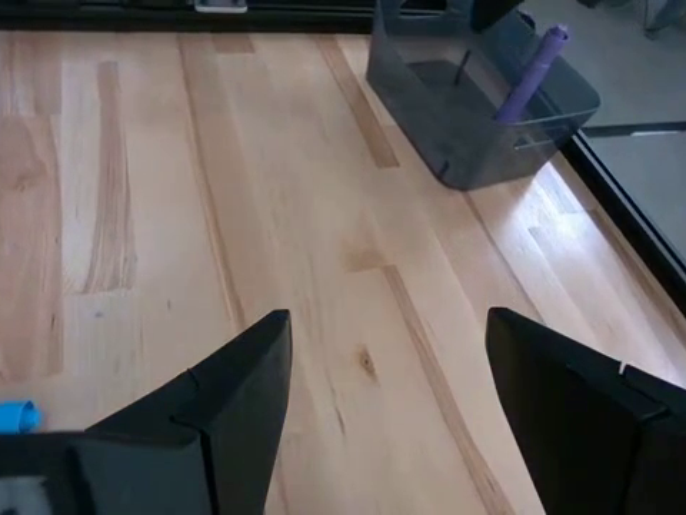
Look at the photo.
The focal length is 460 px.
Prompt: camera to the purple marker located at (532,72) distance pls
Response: 14.4 inches

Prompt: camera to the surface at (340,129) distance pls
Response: 16.7 inches

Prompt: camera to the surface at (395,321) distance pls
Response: 12.7 inches

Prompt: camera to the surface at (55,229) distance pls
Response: 12.3 inches

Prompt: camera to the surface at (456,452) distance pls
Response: 10.9 inches

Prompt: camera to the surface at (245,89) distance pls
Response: 16.9 inches

